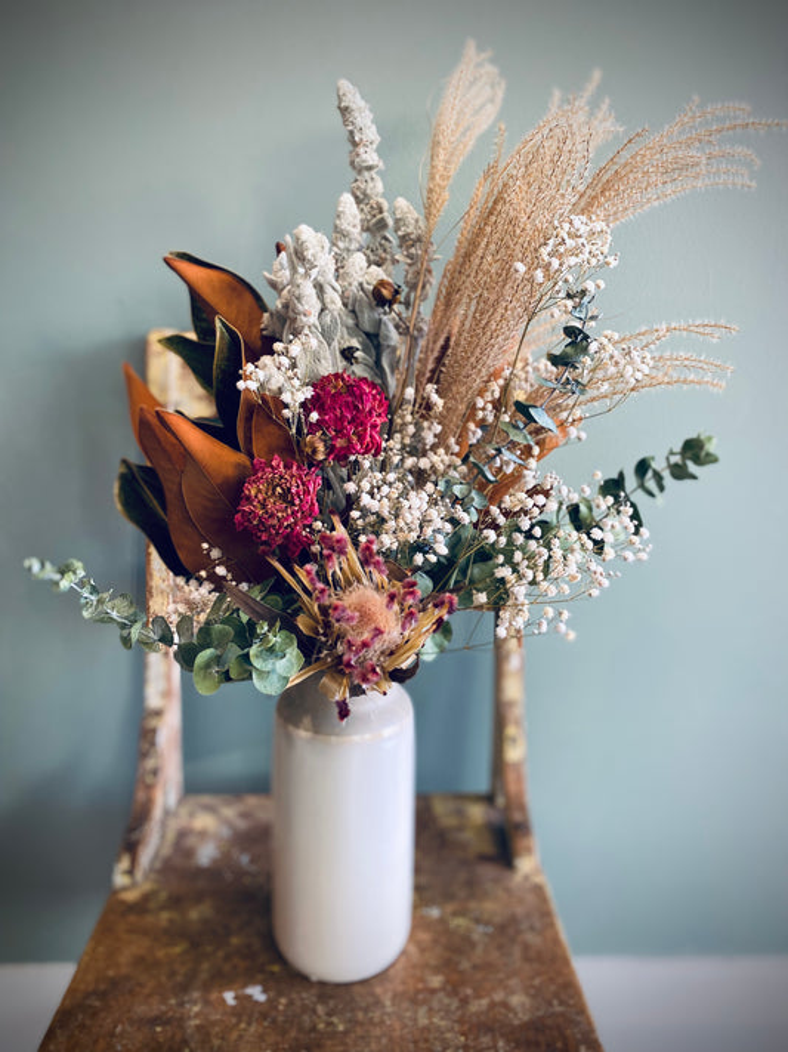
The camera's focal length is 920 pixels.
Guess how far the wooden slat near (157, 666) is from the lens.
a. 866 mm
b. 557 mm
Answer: a
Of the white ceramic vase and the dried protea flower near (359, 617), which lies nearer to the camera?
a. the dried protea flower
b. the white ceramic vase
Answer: a
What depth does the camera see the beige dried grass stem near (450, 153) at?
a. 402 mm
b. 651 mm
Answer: b
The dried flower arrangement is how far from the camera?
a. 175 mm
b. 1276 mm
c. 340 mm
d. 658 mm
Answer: d
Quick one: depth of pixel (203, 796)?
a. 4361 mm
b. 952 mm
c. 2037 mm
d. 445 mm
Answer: b
